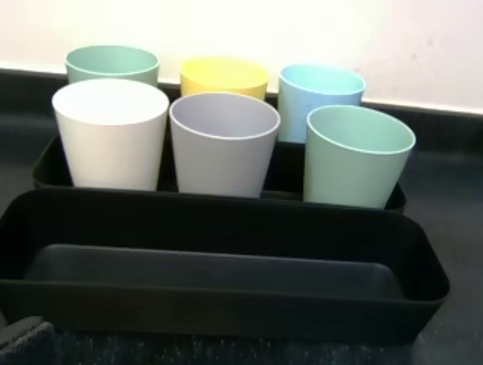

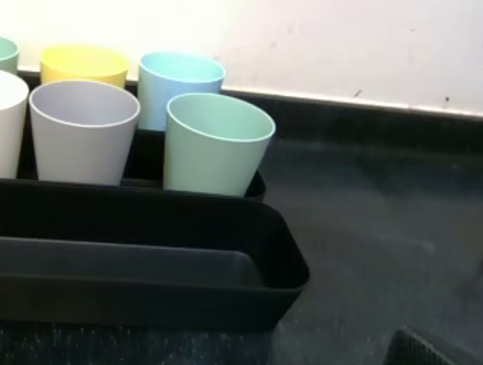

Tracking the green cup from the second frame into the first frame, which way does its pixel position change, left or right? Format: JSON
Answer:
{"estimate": "right"}
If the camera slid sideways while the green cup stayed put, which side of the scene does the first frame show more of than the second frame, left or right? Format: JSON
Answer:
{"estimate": "left"}
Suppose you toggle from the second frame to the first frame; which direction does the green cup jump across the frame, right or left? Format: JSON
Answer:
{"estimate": "right"}
